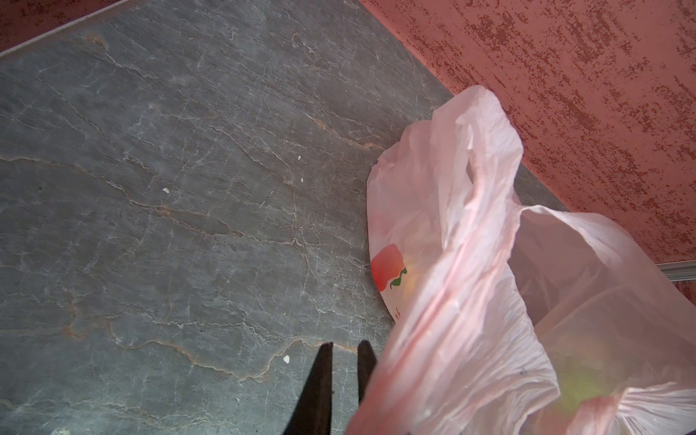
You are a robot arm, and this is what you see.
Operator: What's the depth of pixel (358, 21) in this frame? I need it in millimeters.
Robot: 459
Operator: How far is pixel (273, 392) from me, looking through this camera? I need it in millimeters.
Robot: 223
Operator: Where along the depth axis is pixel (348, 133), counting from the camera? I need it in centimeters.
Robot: 36.1
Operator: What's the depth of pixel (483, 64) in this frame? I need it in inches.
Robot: 19.5
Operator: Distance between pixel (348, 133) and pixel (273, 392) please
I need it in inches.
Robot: 12.0
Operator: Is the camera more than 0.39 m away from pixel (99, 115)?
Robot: no
